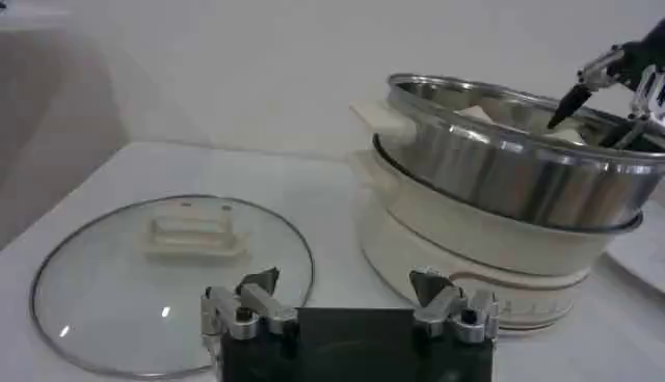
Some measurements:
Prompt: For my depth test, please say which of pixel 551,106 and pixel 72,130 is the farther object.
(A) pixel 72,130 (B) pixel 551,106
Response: A

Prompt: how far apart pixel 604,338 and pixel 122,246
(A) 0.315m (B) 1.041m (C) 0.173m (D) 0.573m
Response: D

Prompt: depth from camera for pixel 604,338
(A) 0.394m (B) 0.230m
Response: A

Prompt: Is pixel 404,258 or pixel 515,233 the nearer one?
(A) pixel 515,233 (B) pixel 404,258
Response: A

